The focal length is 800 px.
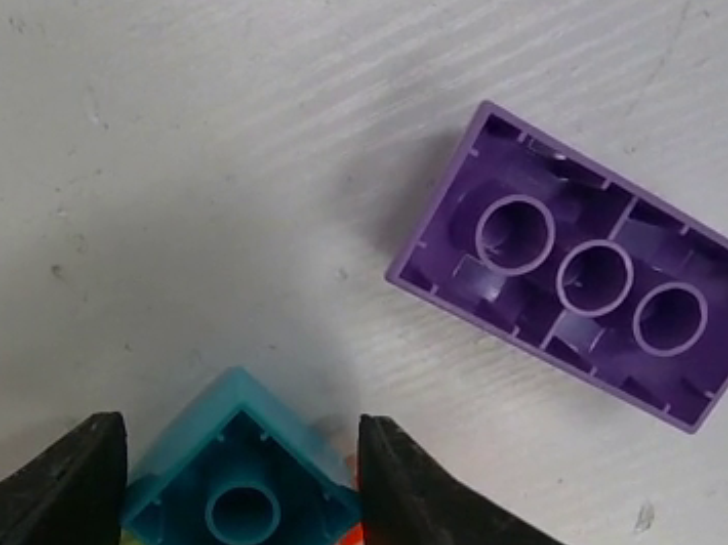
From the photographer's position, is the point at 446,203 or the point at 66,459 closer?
the point at 66,459

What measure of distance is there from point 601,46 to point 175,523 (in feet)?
0.37

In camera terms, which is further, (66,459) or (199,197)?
(199,197)

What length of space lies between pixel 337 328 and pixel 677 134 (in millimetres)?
72

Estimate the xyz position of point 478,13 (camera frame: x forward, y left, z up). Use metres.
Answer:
(0.145, -0.019, 0.044)

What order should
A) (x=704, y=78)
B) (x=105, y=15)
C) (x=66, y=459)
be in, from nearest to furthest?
1. (x=66, y=459)
2. (x=105, y=15)
3. (x=704, y=78)

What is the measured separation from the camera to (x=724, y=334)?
0.14m

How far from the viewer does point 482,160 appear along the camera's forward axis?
0.13 meters

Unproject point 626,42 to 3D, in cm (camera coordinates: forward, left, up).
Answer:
(15.1, -4.6, 4.0)

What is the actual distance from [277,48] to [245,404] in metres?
0.06

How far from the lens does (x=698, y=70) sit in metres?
0.15

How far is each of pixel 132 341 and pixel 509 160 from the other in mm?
74

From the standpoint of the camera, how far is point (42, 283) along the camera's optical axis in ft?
0.46

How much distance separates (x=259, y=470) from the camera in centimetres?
13.5

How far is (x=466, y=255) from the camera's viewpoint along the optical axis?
13.7 centimetres

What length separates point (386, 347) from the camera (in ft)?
0.51

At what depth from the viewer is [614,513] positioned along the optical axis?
173 mm

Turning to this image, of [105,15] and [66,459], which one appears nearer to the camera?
[66,459]

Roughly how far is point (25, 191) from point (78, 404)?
0.04 meters

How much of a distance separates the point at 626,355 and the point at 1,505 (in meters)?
0.10

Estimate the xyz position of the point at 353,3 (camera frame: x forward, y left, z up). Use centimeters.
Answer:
(14.1, 0.2, 4.5)

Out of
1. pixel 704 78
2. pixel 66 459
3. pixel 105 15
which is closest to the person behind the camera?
pixel 66 459

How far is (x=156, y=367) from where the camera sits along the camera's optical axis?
0.15 metres
